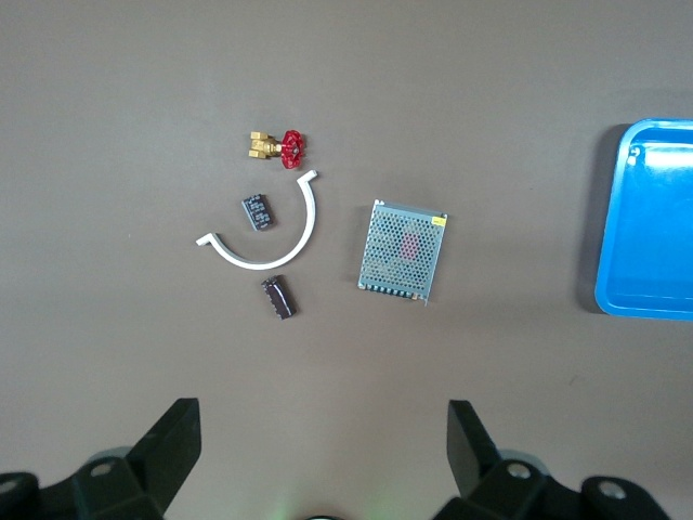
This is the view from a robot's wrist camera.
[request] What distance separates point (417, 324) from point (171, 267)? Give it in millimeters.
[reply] Approximately 381 millimeters.
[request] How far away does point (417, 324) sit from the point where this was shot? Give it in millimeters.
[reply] Approximately 630 millimeters.
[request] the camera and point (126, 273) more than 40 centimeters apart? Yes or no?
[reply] yes
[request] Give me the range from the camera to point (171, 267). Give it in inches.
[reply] Roughly 25.0 inches from the viewpoint.
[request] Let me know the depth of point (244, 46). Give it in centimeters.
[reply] Its depth is about 57.1 centimeters.
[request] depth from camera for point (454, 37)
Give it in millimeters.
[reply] Looks like 555 millimeters.
